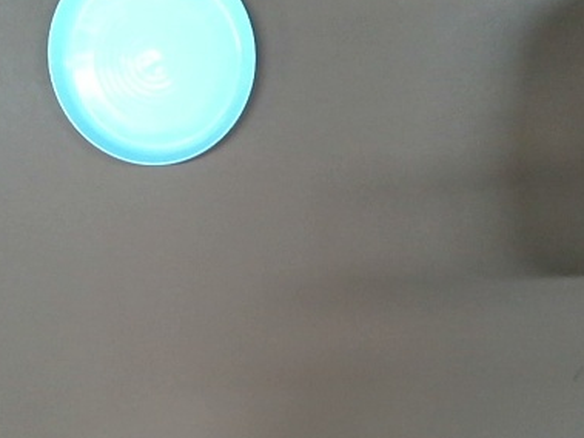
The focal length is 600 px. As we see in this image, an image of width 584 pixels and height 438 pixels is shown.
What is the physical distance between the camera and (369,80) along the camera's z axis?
0.57 metres

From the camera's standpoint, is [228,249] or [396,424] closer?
[228,249]

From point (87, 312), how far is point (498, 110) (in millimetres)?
443

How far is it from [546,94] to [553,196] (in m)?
0.10

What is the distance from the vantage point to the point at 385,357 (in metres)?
0.62

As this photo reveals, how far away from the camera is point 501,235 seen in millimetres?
604

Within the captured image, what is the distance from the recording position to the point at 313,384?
61.7 centimetres

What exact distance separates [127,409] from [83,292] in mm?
136

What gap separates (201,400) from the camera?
2.008 ft

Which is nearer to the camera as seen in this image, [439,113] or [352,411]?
[439,113]

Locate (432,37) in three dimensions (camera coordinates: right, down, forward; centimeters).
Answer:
(12.4, -16.1, 56.9)

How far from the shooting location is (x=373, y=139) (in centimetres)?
58.1

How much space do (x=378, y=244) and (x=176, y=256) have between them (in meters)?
0.20

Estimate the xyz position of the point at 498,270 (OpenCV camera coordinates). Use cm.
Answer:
(20.3, 5.3, 61.0)

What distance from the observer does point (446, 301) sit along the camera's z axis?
61.2 cm

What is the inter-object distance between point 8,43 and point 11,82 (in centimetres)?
3.4

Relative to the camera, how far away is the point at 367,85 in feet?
1.88

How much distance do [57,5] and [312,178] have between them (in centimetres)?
27.9

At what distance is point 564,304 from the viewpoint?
621mm

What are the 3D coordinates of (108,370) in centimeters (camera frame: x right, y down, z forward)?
(-19.2, 15.9, 60.0)

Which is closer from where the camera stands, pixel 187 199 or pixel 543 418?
pixel 187 199
